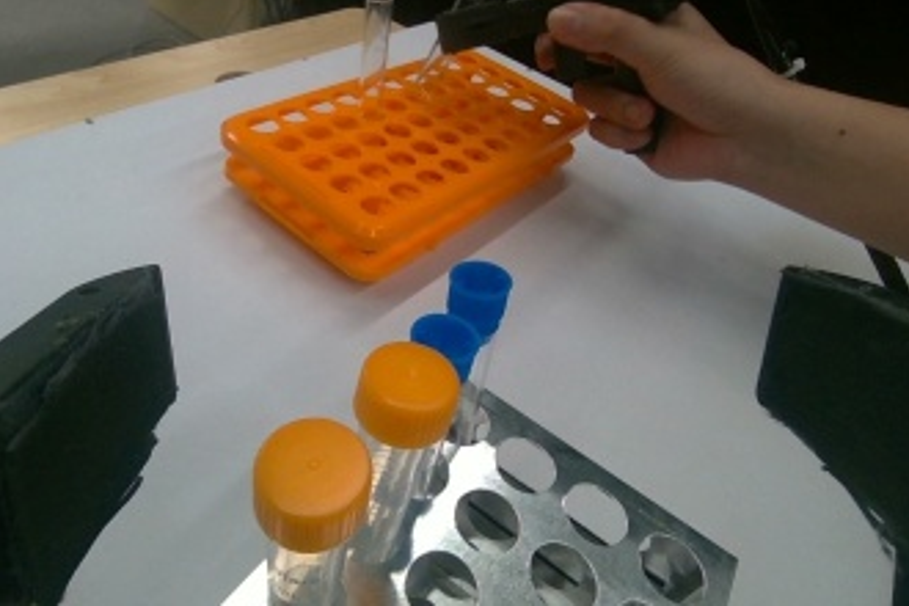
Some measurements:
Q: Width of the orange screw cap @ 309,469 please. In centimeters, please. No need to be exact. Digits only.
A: 2
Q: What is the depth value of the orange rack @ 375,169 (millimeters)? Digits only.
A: 334
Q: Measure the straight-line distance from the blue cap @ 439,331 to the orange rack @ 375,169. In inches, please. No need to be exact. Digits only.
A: 8
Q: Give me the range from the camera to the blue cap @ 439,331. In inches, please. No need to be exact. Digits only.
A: 6
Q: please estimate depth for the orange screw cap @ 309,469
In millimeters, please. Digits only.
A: 101
